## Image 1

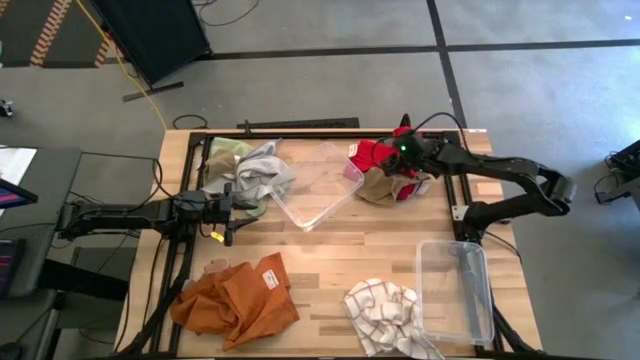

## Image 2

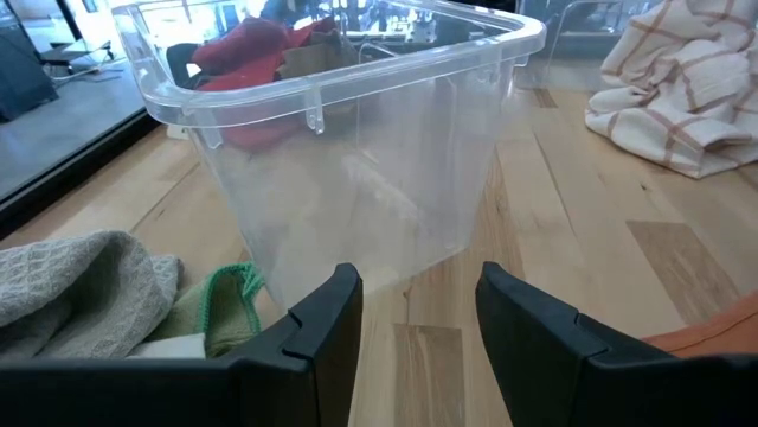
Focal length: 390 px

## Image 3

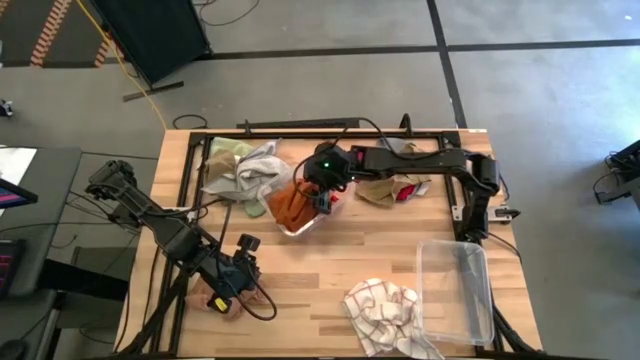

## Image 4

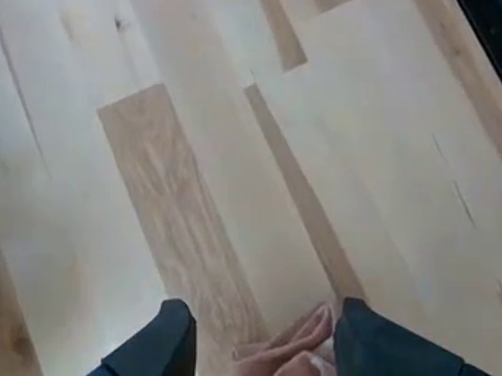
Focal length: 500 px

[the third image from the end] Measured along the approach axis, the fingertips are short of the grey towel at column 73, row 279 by 5.7 cm.
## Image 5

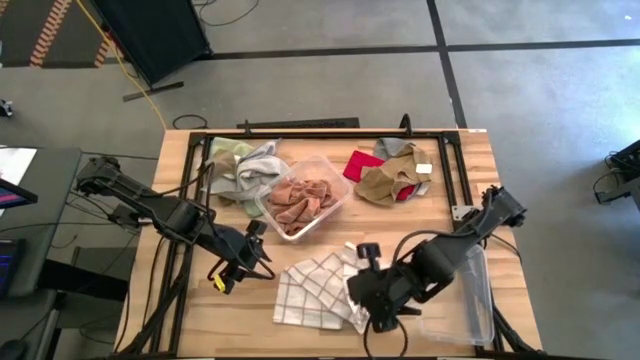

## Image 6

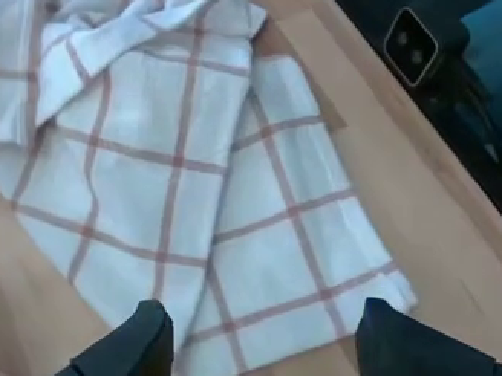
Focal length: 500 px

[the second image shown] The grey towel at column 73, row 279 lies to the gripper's left.
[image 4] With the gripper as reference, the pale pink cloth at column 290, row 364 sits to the right.
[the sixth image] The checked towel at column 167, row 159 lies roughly 26.1 cm from the fingertips.
